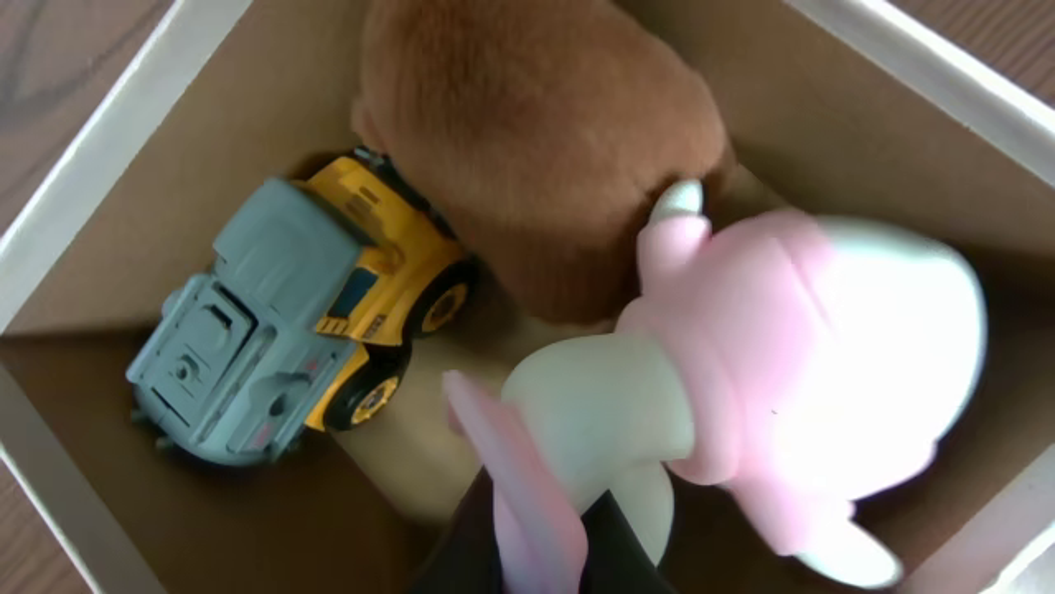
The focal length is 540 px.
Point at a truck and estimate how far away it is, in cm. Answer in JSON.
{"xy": [272, 360], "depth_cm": 15.0}
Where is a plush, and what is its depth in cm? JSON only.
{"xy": [539, 116], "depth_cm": 11.8}
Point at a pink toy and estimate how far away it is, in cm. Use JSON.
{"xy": [778, 377], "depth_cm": 9.1}
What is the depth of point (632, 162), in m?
0.12
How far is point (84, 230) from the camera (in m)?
0.14
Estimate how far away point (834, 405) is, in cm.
9.2
